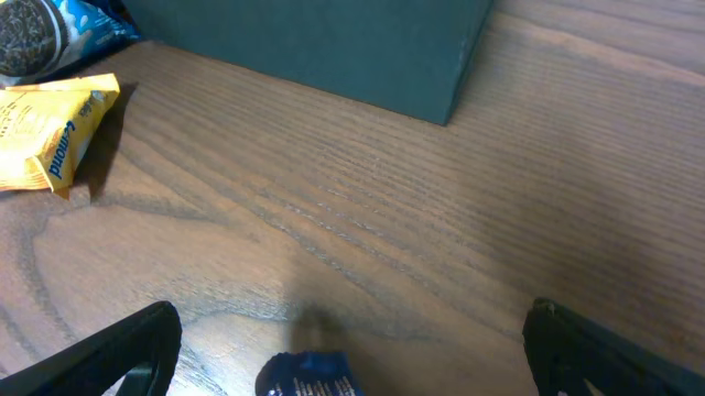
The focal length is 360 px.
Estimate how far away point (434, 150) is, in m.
0.18
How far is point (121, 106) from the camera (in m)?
0.21
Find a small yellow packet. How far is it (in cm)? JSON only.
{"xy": [52, 111], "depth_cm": 17.6}
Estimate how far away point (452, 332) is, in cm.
14.0
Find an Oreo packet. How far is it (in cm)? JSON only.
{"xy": [57, 32], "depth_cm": 20.1}
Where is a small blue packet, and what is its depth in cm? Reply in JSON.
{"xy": [306, 373], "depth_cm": 11.8}
